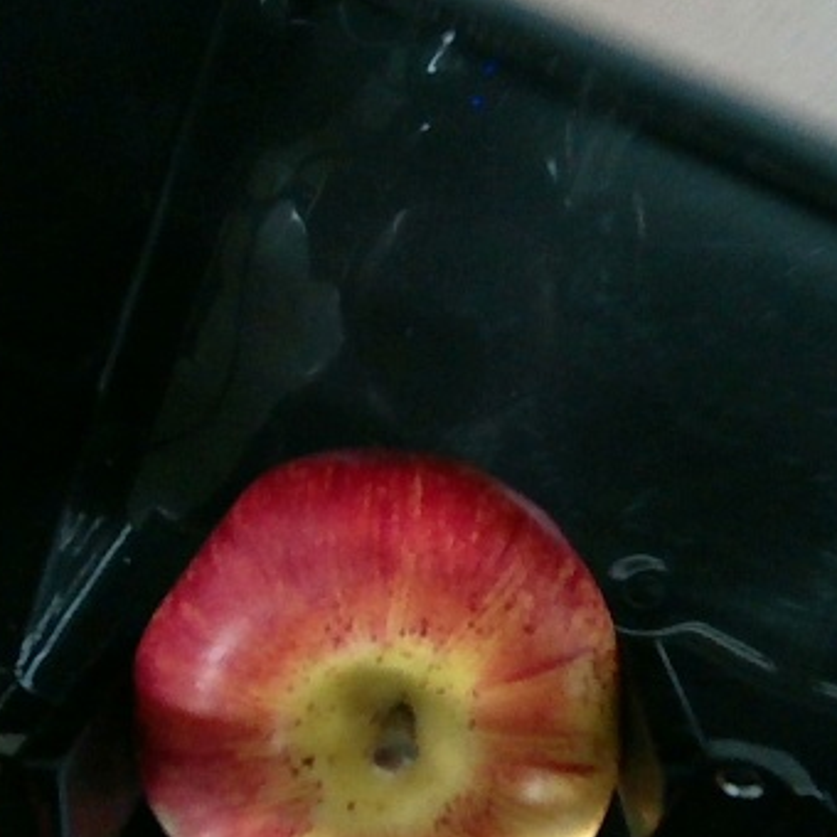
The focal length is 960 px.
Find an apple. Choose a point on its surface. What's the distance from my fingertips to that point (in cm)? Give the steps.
Where the fingertips would meet: at (383, 703), depth ≈ 16.4 cm
Apple: at (377, 658), depth ≈ 12.6 cm
Forward = object depth − fingertip depth = 12.6 − 16.4 = -3.8 cm
Right of the fingertips ≈ 0.2 cm
Down from the fingertips ≈ -2.0 cm
Straight-line distance = √(forward² + right² + down²) = √((-3.8)² + 0.2² + (-2.0)²) = 4.3 cm
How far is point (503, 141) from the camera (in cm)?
21.2
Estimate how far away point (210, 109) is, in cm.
21.4
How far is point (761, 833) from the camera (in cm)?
10.2
